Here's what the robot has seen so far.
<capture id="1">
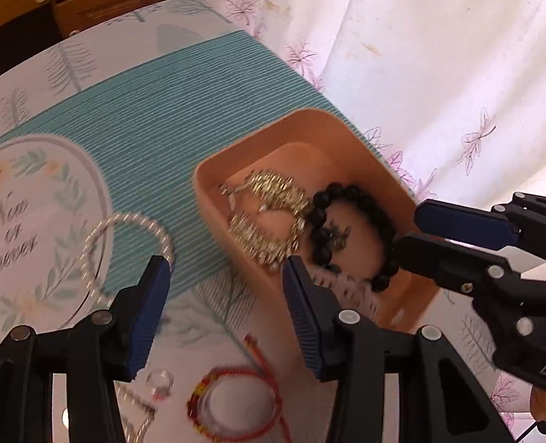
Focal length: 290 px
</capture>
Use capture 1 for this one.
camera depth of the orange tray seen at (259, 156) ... 23 centimetres
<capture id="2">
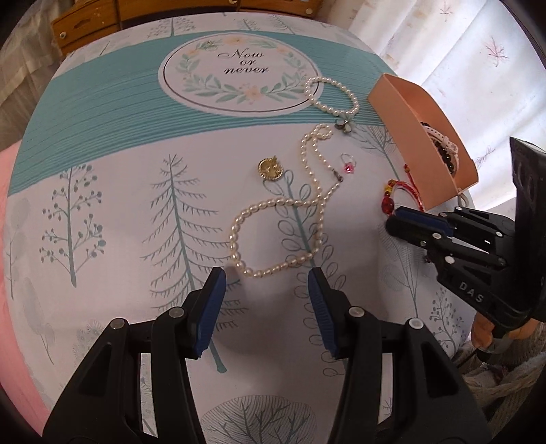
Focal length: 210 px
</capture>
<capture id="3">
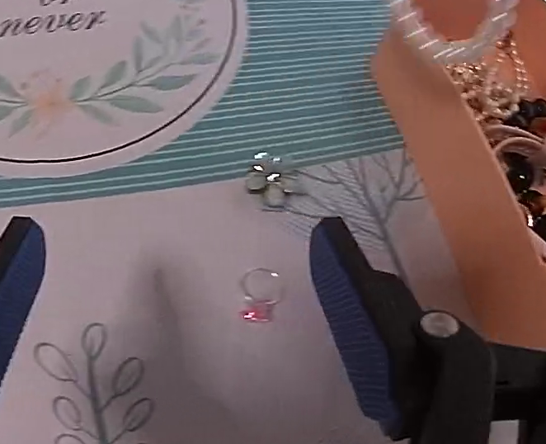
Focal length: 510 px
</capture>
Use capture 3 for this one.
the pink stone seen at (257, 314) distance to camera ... 19 centimetres
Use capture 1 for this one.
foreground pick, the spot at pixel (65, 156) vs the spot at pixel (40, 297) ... the spot at pixel (40, 297)
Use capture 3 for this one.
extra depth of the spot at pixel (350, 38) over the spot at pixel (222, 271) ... 7 centimetres
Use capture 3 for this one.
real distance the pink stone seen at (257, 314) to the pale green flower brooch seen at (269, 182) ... 6 centimetres
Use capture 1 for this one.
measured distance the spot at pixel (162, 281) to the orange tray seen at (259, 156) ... 15 centimetres
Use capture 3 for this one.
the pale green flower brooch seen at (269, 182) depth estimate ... 21 centimetres
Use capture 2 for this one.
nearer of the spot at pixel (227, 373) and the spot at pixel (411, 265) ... the spot at pixel (227, 373)
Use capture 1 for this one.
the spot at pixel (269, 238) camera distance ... 22 centimetres
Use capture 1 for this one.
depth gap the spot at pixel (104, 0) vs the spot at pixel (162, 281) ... 42 centimetres
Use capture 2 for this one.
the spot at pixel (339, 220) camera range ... 16 centimetres
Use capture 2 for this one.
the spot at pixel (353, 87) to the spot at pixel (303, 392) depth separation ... 12 centimetres
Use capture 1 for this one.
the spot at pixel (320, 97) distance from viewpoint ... 29 centimetres
